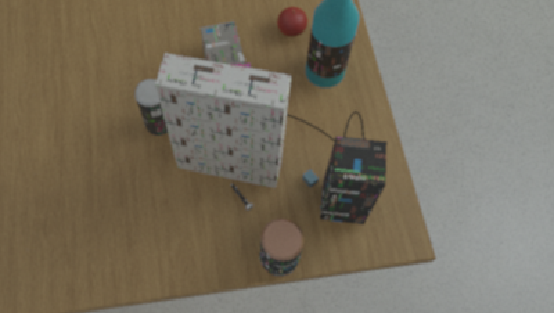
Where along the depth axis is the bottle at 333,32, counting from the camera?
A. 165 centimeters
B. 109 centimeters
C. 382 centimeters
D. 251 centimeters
B
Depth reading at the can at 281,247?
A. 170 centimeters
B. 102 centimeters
B
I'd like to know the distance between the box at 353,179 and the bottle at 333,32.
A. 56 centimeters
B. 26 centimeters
B
